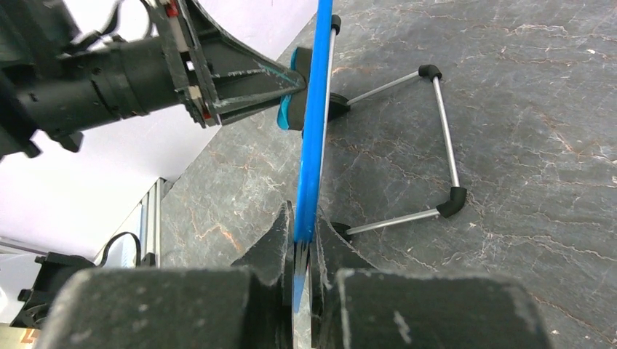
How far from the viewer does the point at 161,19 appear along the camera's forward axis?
230 mm

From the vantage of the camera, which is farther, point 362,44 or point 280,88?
point 362,44

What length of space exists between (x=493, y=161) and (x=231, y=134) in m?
0.422

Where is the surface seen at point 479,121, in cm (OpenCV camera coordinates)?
(13.6, -4.3, 24.7)

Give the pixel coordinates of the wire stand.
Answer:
(445,138)

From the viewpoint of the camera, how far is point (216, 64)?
0.255 meters

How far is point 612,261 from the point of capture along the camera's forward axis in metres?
0.162

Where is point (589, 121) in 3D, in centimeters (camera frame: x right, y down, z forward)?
(17.9, -3.5, 19.7)

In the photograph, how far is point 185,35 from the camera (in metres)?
0.237

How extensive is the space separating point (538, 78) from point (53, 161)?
760 mm

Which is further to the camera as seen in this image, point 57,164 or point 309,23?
point 57,164

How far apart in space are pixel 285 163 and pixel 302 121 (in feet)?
0.424

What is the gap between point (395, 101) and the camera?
0.319 m

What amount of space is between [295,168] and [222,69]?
15.6cm

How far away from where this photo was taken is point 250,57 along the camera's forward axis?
26.4 cm

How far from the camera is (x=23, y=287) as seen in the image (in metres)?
0.361

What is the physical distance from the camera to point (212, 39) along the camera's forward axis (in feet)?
0.839

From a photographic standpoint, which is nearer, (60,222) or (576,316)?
(576,316)
